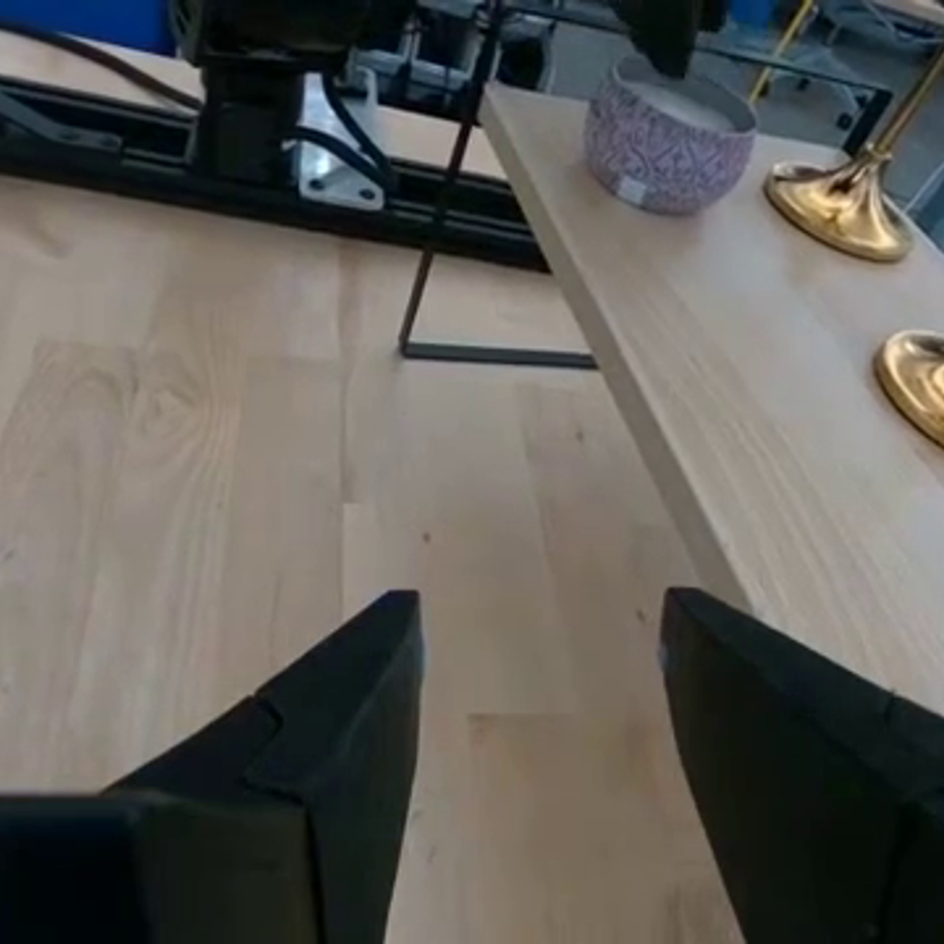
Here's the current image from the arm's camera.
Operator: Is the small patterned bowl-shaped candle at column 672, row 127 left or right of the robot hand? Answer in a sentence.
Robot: The small patterned bowl-shaped candle at column 672, row 127 lies to the gripper's right.
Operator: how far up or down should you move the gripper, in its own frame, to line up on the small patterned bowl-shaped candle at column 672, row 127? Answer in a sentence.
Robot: For the arm to point straight at the small patterned bowl-shaped candle at column 672, row 127, its up/down shift in gripper coordinates is 2.6 in up.
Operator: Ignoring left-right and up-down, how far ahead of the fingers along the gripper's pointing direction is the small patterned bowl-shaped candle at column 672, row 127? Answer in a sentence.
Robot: Measured along the approach axis, the fingertips are short of the small patterned bowl-shaped candle at column 672, row 127 by 8.6 in.
